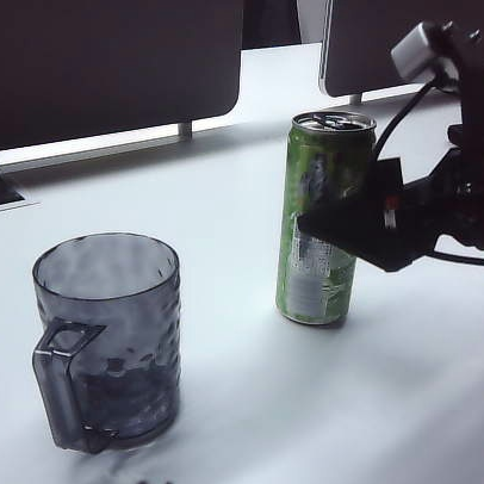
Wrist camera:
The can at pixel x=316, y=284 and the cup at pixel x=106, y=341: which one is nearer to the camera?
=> cup
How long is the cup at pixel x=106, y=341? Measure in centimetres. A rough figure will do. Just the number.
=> 12
